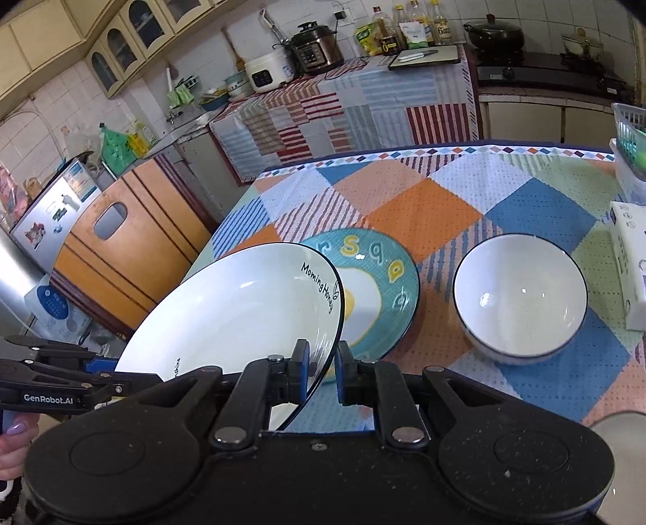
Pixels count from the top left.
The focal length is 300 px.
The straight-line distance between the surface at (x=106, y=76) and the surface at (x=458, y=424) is 264.2 cm.
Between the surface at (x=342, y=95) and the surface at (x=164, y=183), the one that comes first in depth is the surface at (x=164, y=183).
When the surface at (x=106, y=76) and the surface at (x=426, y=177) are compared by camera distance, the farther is the surface at (x=106, y=76).
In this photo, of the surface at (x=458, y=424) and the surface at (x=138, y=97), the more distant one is the surface at (x=138, y=97).
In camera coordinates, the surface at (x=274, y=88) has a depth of 129.9 cm.
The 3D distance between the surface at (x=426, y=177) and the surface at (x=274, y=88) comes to 126.7 cm.
